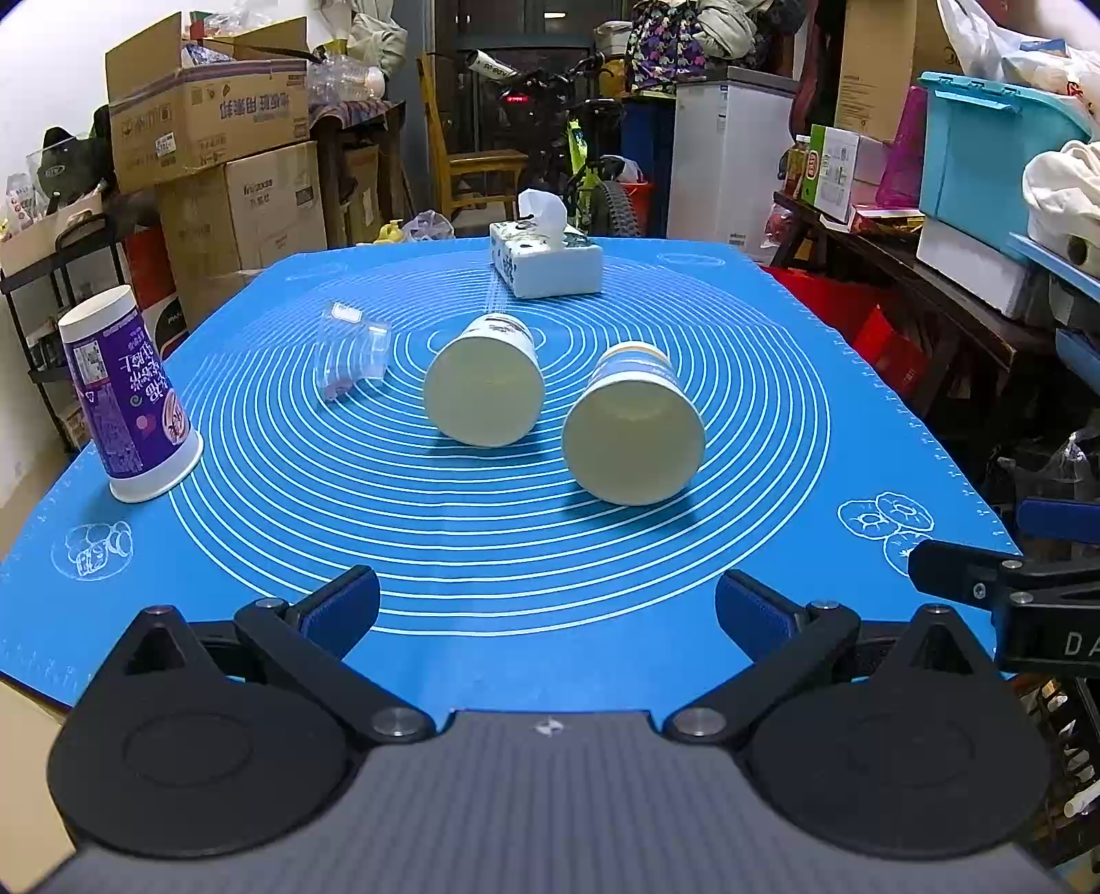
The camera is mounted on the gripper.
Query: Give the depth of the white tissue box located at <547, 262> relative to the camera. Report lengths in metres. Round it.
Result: 0.47
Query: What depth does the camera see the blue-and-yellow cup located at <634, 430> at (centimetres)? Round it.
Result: 24
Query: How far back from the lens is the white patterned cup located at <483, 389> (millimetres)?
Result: 280
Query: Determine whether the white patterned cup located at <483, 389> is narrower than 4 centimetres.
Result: No.
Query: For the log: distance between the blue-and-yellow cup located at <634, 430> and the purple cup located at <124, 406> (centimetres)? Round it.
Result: 29
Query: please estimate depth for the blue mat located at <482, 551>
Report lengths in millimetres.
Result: 238
